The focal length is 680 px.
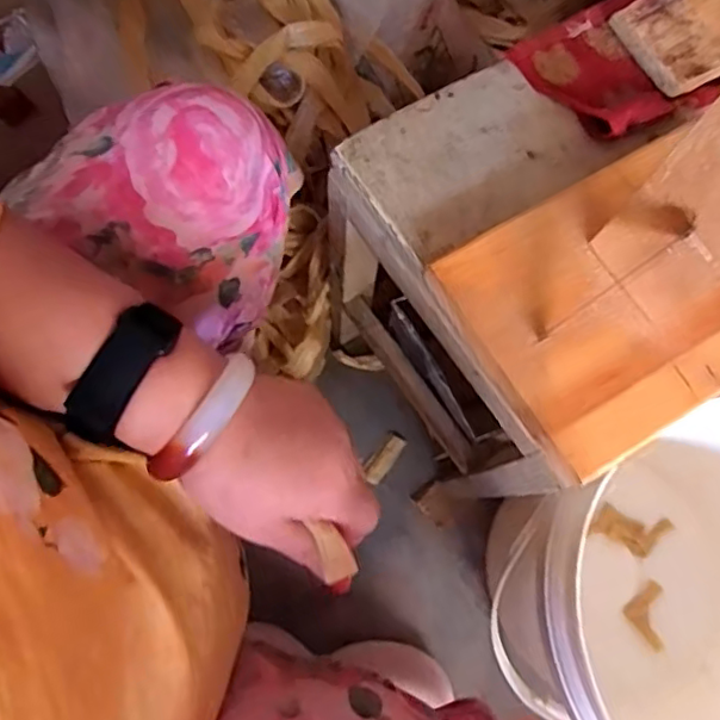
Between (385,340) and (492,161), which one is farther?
(385,340)

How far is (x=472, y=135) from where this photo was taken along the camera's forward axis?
1.430 feet

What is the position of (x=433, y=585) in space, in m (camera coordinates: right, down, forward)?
(0.086, 0.264, 0.865)

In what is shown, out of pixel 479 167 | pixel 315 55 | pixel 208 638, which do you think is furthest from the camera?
pixel 315 55

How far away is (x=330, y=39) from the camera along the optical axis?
0.605m

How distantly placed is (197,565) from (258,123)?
0.258 m

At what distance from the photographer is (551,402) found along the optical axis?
1.219 ft

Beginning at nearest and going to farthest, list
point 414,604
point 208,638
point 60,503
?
point 60,503 → point 208,638 → point 414,604

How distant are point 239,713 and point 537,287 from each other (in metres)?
0.277

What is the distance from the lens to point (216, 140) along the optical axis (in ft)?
1.267

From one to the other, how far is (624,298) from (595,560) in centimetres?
53.0

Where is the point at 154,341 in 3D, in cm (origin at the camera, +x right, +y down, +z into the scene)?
(-9.5, -1.0, 31.1)

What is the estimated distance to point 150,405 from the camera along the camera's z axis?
12.39 inches

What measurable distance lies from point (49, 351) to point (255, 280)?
185 mm

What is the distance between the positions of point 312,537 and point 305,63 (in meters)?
0.447

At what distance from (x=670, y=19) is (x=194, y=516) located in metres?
0.437

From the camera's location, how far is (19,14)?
69.7cm

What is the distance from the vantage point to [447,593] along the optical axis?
86.1cm

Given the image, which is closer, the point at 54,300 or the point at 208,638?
the point at 54,300

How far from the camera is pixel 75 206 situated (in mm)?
385

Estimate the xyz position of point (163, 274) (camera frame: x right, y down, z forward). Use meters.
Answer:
(-0.120, -0.053, 0.406)

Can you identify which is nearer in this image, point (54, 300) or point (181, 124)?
point (54, 300)

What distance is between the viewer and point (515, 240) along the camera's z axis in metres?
0.387
